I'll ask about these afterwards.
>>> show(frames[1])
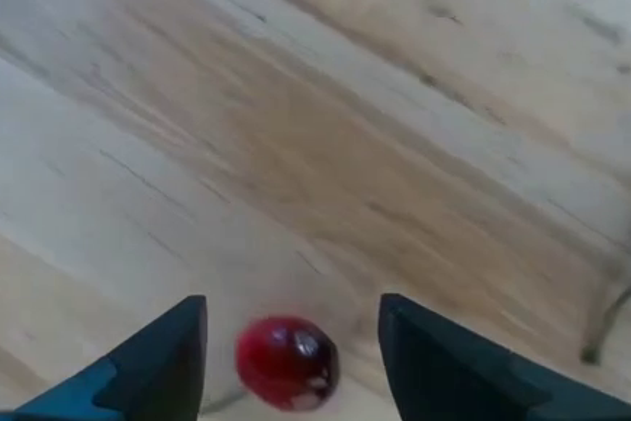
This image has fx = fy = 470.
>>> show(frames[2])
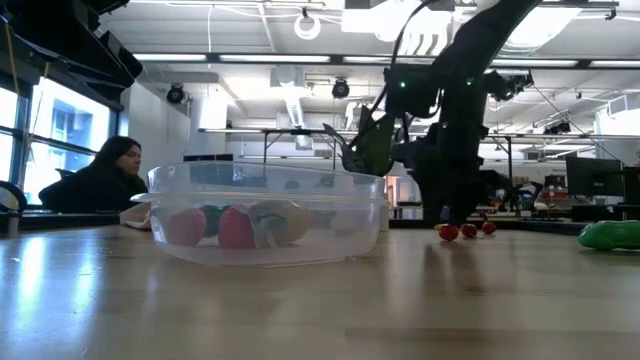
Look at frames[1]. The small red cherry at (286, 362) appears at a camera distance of eleven centimetres.
